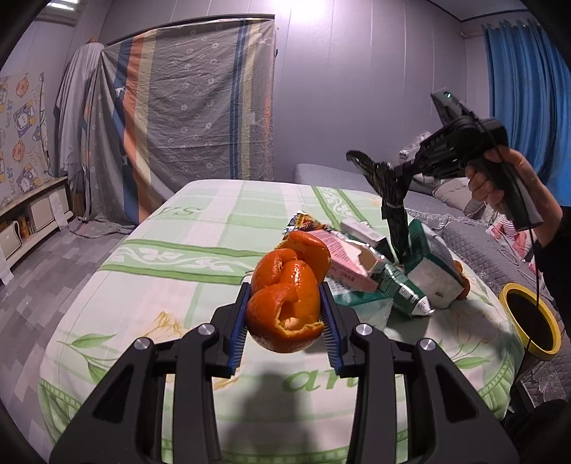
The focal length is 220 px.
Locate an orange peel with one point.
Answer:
(287, 303)

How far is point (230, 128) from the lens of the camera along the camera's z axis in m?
1.300

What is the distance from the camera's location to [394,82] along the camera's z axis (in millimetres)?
1593

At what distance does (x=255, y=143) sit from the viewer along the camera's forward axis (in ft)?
4.466

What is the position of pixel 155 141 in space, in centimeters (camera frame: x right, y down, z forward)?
(-92.7, -64.9, 127.2)

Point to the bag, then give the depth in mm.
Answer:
(392, 199), 292 mm

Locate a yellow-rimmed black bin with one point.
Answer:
(527,321)

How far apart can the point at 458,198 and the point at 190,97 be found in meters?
2.224

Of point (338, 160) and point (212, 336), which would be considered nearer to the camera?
point (212, 336)

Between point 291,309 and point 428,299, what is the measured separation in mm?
254

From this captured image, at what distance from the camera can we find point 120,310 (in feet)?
0.626

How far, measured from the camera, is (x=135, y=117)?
45.89 inches

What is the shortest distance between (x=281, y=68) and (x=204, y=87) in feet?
2.620

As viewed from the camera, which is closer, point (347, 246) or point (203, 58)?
point (347, 246)

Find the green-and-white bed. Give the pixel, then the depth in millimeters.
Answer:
[171,264], 285 millimeters

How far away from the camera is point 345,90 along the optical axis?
5.415 feet

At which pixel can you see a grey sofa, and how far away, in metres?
(464,228), 1.016 metres

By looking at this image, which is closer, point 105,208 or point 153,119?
point 153,119

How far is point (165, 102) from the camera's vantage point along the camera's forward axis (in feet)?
3.814

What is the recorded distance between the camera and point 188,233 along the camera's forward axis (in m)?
0.371

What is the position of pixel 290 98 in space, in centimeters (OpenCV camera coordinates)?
(4.5, -117.5, 168.3)

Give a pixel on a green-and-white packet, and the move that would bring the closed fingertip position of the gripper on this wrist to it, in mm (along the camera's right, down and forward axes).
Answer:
[428,264], offset (180, 6, 102)

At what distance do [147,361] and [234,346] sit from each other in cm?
3.2
